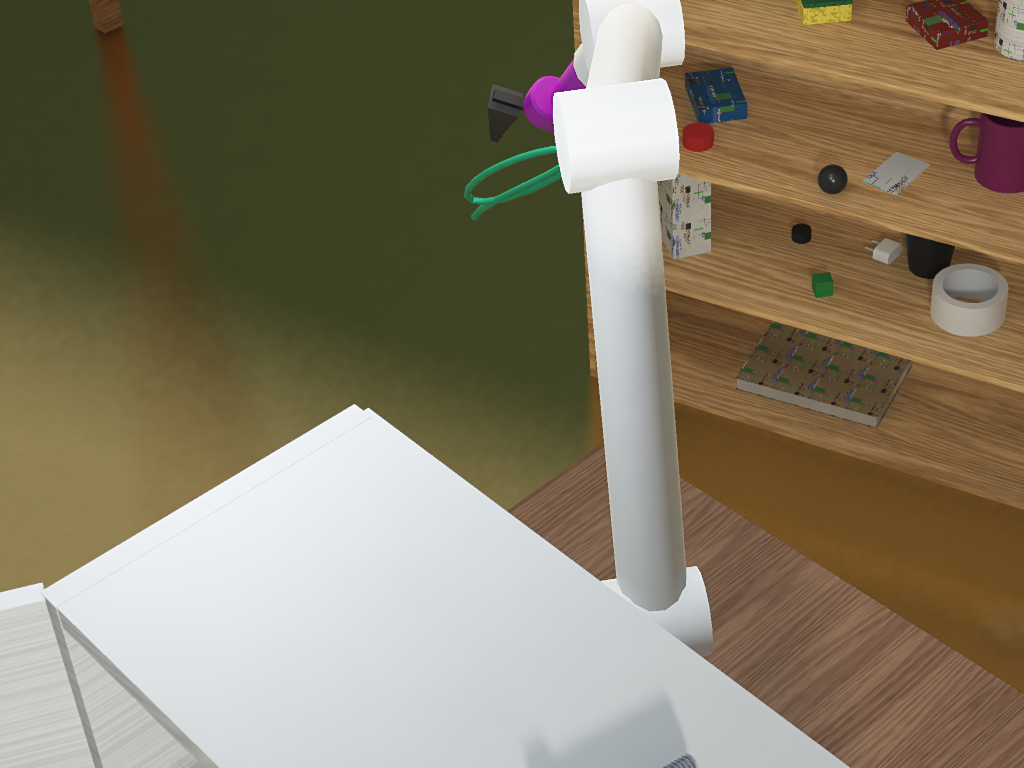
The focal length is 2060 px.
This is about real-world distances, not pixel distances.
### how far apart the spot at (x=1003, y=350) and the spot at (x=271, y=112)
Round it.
Close to 5 feet.

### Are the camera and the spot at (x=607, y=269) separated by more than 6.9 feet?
no

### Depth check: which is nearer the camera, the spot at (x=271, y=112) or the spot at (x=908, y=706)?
That would be the spot at (x=908, y=706).

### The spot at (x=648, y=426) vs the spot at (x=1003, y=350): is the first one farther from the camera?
no

